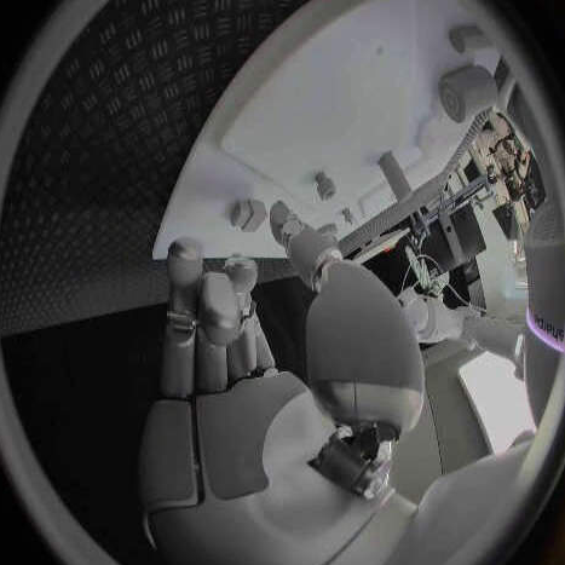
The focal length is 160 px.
the peg near column 321, row 183 depth estimate: 10.6 cm
the point at column 356, row 186 camera range: 15.2 cm
camera range to the point at column 251, row 154: 7.2 cm
line length the peg near column 321, row 183 to the point at column 324, row 163: 1.2 cm
viewer distance to the point at column 259, row 194: 12.3 cm
point-to-point distance the point at column 317, row 126–the point at column 298, row 203: 8.8 cm
